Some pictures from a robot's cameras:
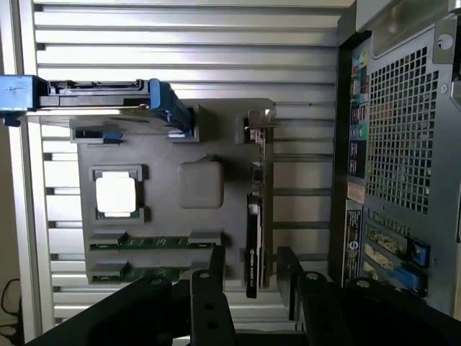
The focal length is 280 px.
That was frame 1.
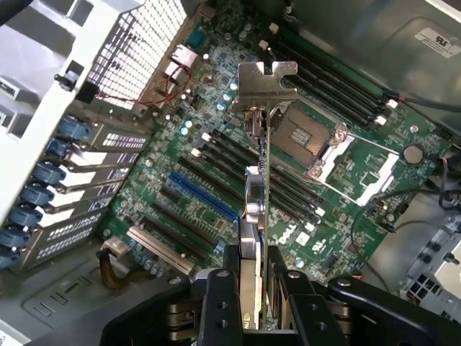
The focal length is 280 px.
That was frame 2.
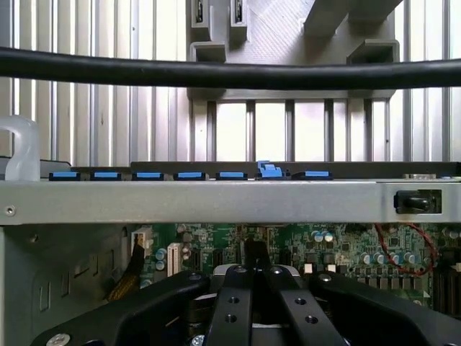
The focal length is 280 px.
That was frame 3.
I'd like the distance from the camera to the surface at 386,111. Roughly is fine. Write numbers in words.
twenty-nine centimetres
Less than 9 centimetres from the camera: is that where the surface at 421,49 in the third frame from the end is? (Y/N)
N
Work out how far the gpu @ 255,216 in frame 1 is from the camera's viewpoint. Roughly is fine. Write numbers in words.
twenty-five centimetres
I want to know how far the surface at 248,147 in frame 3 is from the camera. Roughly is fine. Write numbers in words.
twenty-eight centimetres
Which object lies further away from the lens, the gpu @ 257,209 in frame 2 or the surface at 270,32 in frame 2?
the surface at 270,32 in frame 2
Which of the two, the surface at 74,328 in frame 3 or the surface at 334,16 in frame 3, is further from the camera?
the surface at 334,16 in frame 3
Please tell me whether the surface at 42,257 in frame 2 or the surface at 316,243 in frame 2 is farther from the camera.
the surface at 316,243 in frame 2
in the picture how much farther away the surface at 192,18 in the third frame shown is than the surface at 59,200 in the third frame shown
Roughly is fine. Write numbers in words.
fourteen centimetres
